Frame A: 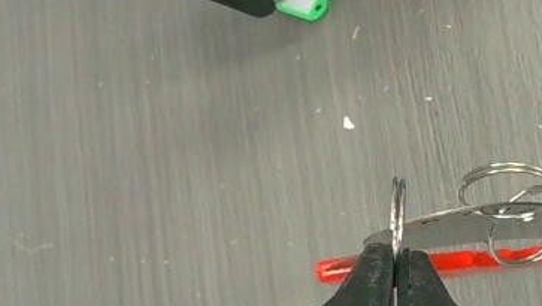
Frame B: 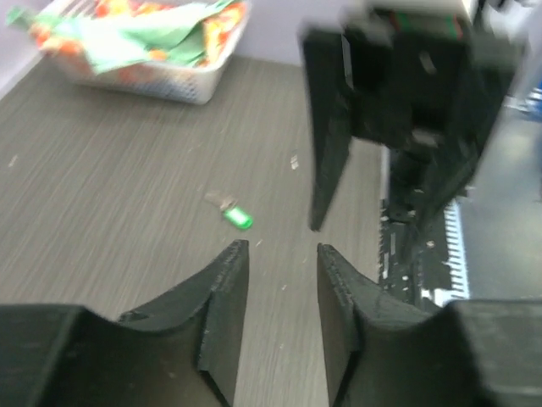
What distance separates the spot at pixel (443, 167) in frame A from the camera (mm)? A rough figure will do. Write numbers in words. four hundred nine millimetres
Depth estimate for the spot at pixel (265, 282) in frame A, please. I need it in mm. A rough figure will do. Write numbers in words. four hundred eighty-six millimetres
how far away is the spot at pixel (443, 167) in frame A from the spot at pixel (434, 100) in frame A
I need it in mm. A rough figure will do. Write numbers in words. forty-five millimetres
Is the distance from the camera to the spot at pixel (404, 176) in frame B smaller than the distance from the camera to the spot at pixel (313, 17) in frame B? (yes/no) yes
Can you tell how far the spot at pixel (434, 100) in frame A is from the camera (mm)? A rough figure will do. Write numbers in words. four hundred eighteen millimetres
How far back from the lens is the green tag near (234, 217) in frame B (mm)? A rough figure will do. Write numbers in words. five hundred fifty-four millimetres
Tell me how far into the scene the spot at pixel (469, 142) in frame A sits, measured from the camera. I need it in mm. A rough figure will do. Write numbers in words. three hundred ninety-nine millimetres
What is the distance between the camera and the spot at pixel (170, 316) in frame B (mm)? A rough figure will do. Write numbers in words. seventy-four millimetres
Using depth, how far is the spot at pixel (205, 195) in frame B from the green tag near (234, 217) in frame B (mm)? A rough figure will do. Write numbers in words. sixty-four millimetres
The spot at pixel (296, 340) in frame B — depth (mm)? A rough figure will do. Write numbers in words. four hundred fifty-six millimetres
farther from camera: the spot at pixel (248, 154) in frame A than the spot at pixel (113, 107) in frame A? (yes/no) no
